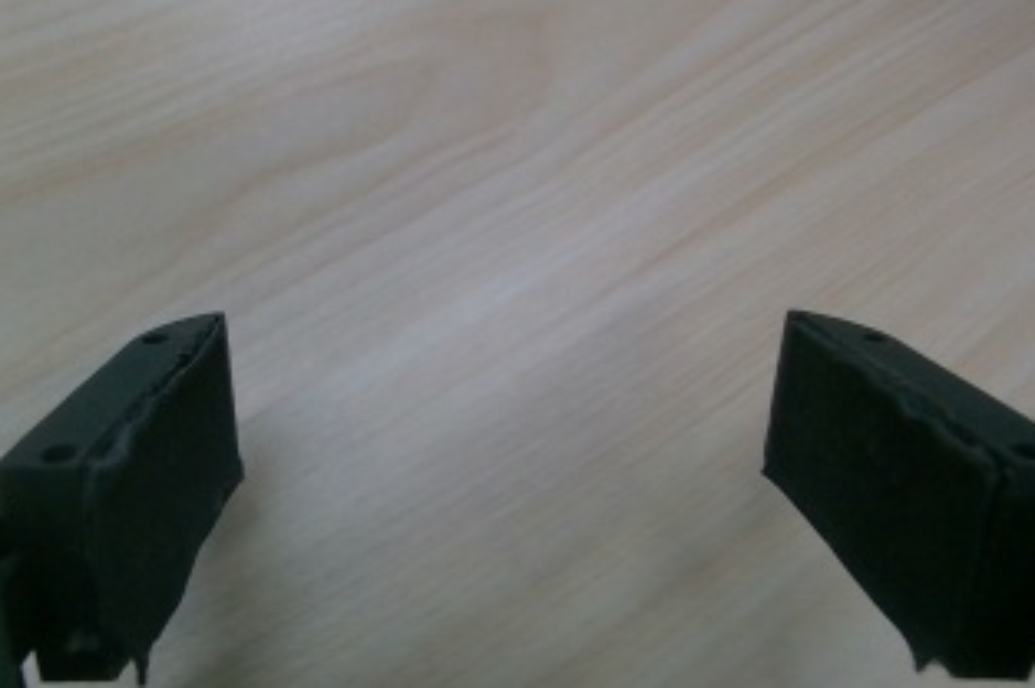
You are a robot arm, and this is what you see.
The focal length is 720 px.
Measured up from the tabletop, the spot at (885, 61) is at 0.0 cm.
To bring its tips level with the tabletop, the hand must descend 1.5 cm.
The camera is 12.0 cm above the tabletop.
